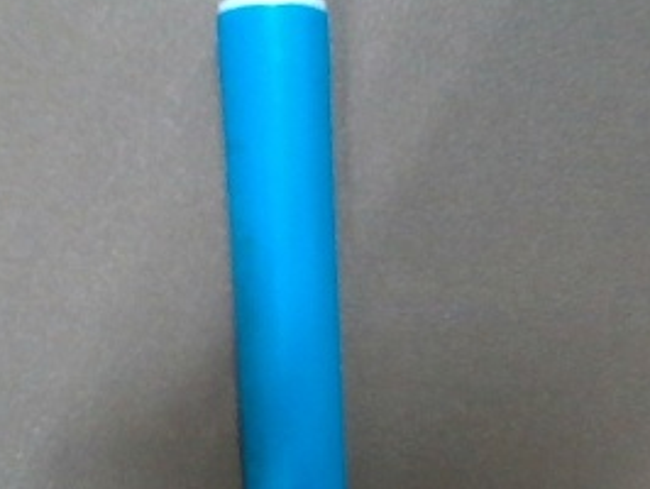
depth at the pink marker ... No pink marker in this image
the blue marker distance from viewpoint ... 5 inches
